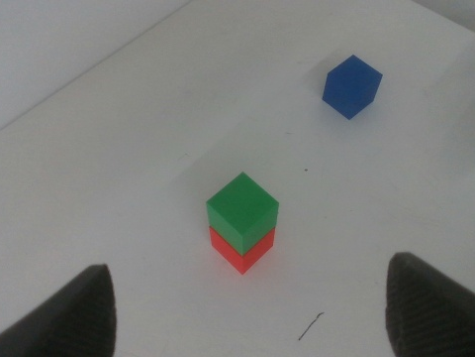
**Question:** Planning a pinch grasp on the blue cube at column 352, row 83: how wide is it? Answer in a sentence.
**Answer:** My estimate is 7.3 cm.

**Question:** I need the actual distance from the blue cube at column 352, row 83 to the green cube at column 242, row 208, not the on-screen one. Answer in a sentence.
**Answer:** I'd say 26.3 cm.

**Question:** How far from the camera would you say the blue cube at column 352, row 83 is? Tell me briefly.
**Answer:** About 57.5 cm from the camera.

